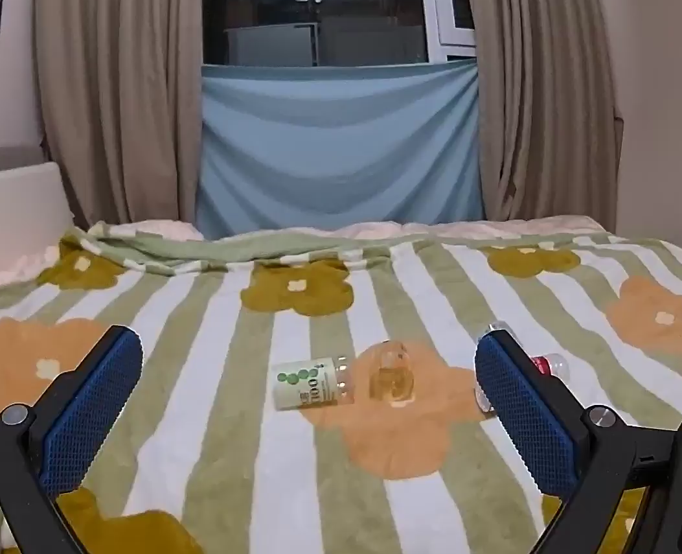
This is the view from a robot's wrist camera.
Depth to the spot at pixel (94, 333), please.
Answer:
684 millimetres
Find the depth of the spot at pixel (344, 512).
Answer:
358 millimetres
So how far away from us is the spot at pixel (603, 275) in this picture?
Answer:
762 millimetres
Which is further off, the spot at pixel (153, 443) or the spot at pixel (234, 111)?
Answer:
the spot at pixel (234, 111)
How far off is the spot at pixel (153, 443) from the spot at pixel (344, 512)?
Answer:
258 millimetres
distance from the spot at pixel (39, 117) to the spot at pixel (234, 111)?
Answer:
717 millimetres
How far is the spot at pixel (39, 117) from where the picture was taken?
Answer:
1014 millimetres
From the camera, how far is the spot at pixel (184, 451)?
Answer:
441 millimetres
